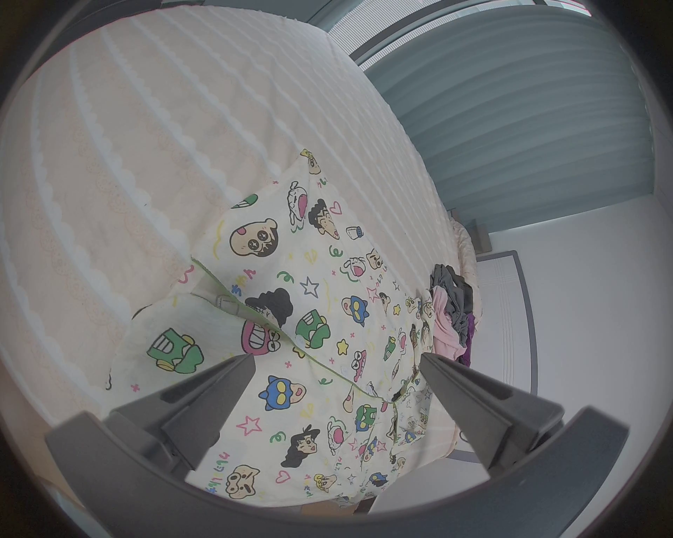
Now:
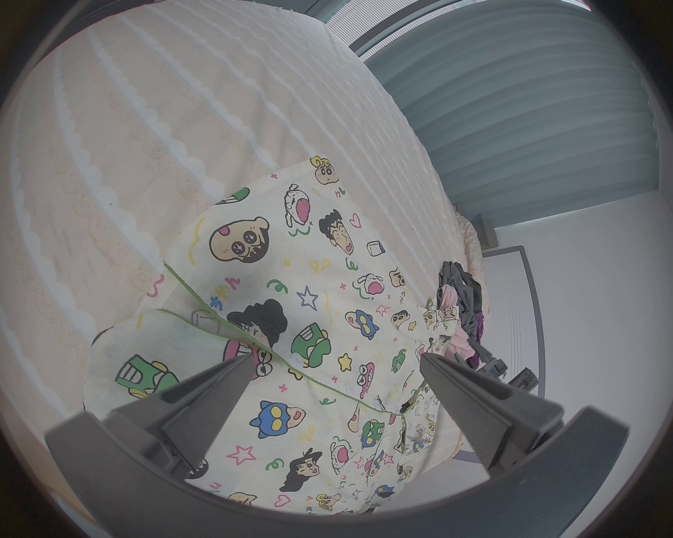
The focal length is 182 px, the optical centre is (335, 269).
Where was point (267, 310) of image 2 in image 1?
[277, 297]
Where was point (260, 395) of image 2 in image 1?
[268, 370]
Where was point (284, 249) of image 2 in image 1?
[289, 244]
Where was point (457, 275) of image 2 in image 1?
[448, 277]
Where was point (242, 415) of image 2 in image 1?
[252, 387]
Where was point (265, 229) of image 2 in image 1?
[274, 228]
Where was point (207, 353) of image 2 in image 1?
[229, 329]
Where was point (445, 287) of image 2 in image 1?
[436, 288]
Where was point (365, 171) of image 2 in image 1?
[361, 180]
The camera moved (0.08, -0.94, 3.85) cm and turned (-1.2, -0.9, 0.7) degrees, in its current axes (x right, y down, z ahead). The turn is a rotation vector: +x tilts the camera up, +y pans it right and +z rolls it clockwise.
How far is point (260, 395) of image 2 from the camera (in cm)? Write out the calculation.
In image 1: (268, 370)
Lens distortion: too large to triangulate
Estimated depth ≈ 13.6 cm
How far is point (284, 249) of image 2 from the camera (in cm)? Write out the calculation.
In image 1: (289, 244)
Lens distortion: small
With the camera's turn undone = (289, 244) rotated by (1.2, 0.9, -0.7) degrees = (292, 241)
Shift in x = 292 - 284 = 8 px, too small to triangulate
Estimated depth ≈ 17.7 cm
